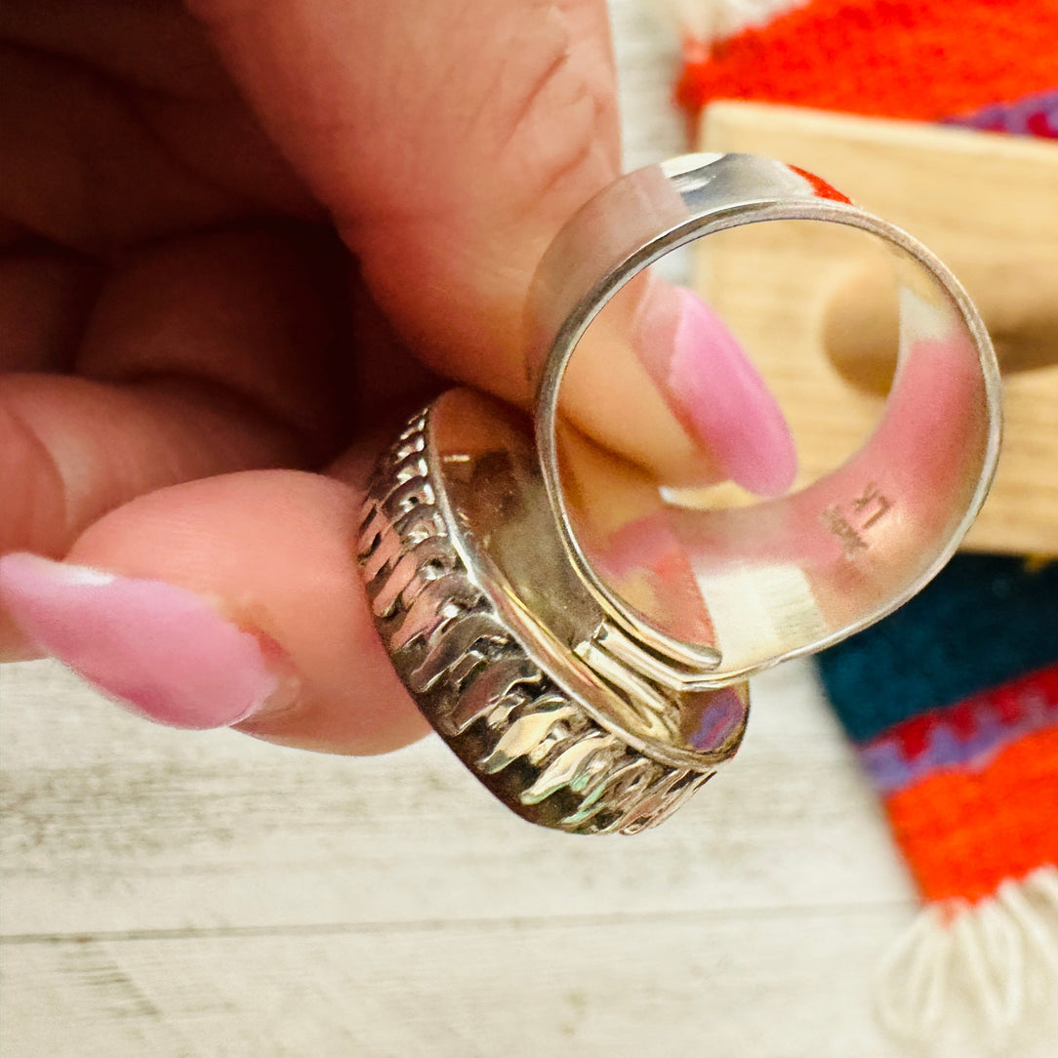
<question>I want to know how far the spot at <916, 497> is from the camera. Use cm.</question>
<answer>The depth is 6.2 centimeters.</answer>
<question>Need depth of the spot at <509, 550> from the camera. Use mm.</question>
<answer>It's 60 millimeters away.</answer>
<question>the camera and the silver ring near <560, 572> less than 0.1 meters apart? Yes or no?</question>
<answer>yes</answer>
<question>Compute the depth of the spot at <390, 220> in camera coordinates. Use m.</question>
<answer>Roughly 0.066 meters.</answer>
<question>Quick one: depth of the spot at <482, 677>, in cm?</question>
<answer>Somewhere near 5.9 centimeters.</answer>
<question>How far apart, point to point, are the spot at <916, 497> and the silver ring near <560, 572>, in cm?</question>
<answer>1.5 centimeters or so.</answer>
